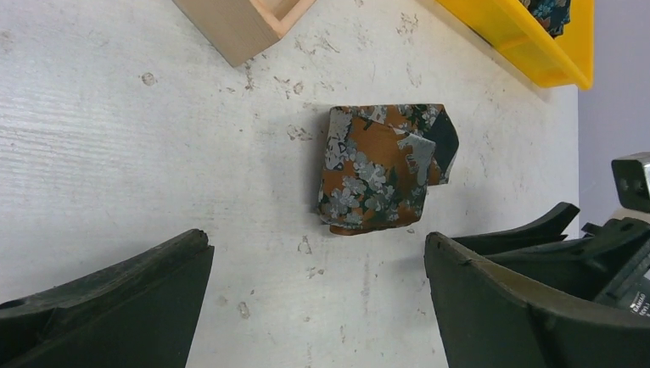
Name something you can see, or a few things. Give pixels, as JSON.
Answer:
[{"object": "brown-rust tie", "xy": [378, 168]}]

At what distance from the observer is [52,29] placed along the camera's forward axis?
0.564ft

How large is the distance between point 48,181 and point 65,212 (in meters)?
0.016

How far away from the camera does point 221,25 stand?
20.3 cm

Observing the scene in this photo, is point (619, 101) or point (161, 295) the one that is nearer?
point (161, 295)

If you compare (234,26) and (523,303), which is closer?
(523,303)

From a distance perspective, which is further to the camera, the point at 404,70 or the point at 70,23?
the point at 404,70

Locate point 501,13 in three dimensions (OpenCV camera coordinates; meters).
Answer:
(0.183, -0.175, 0.380)

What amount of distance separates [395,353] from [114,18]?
31.6 cm

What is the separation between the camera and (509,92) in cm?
48.6

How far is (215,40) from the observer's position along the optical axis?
0.709 ft

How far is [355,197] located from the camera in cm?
22.9

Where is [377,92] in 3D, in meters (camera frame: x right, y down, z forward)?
(0.045, -0.078, 0.316)

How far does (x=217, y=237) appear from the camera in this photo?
218mm

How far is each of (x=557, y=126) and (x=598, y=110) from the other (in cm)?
17.3

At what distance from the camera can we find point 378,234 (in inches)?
12.19

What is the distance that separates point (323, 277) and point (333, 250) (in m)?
0.021

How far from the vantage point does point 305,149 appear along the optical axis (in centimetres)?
26.4
